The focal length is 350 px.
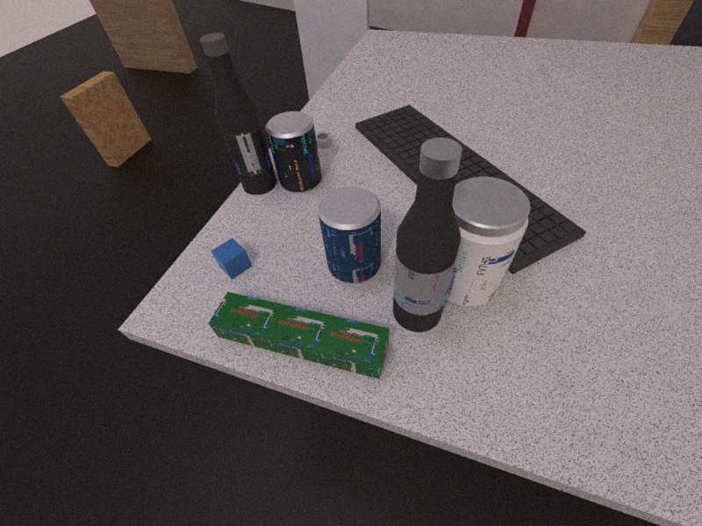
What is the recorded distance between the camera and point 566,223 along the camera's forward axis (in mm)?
499

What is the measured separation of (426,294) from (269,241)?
0.27m

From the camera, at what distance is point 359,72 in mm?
887

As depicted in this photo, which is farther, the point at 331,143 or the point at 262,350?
the point at 331,143

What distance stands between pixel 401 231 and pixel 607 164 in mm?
492

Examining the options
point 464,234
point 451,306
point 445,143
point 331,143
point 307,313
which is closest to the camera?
point 445,143

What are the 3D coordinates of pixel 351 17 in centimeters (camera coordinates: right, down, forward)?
(0.2, -97.0, 139.9)

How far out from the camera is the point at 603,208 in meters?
0.54

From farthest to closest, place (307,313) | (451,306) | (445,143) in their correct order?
(451,306) → (307,313) → (445,143)

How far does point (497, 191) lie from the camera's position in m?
0.37

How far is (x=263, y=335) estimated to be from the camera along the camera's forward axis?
1.300ft

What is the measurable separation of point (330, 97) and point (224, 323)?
2.002 feet

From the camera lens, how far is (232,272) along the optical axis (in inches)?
19.20

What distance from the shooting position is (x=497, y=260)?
1.213 feet

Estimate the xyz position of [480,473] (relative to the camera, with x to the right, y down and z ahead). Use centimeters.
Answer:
(38.0, 61.9, 104.2)

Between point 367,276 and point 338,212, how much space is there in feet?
0.34

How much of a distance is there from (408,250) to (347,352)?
0.13 meters

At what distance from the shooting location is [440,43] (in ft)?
3.18

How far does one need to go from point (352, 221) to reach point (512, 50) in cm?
82.7

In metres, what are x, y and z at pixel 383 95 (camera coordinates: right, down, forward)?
(0.072, -0.377, 0.802)

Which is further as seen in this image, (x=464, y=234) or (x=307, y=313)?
(x=307, y=313)

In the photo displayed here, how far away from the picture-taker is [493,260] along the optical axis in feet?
1.21

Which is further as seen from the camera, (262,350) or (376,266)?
(376,266)
